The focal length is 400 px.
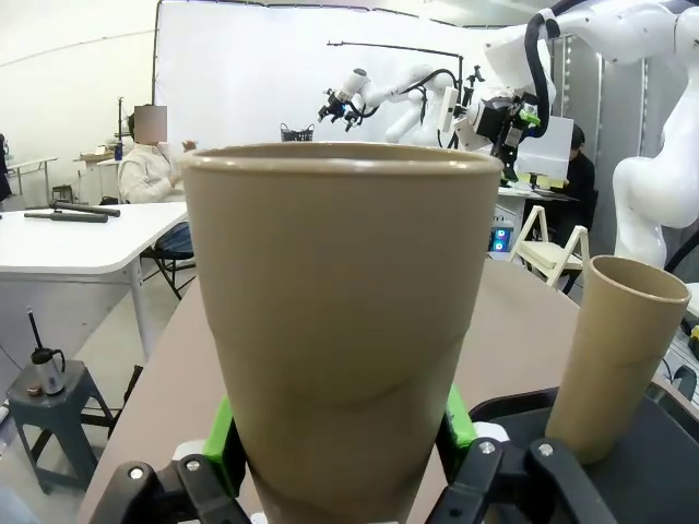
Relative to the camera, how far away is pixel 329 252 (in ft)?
0.204

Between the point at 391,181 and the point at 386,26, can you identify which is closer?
the point at 391,181

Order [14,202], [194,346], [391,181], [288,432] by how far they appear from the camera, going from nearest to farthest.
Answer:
[391,181] < [288,432] < [194,346] < [14,202]

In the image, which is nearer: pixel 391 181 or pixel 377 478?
pixel 391 181

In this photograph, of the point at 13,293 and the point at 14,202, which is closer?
the point at 13,293

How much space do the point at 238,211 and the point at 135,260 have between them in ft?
3.449

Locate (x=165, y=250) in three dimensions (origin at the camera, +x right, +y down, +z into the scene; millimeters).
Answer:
(-1026, -103, 2132)

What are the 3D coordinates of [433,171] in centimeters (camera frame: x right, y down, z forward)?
(1.4, -1.5, 5.9)

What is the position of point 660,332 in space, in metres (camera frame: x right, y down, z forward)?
(0.208, 0.042, 0.198)

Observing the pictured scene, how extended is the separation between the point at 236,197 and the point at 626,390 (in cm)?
28.9

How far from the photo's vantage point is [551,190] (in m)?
2.107

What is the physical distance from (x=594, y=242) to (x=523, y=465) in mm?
3869

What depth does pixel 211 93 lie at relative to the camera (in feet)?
9.294

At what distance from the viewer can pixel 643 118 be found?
235.5cm

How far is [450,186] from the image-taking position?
62 millimetres

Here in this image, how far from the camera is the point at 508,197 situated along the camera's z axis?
7.252ft

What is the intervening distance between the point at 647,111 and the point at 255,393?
352.2 cm

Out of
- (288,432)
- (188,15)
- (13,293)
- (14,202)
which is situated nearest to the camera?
(288,432)

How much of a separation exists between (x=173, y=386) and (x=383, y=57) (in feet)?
10.403

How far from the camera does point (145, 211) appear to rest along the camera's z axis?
3.626ft

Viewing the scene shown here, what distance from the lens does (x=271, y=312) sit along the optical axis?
69mm

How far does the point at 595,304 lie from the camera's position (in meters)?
0.230
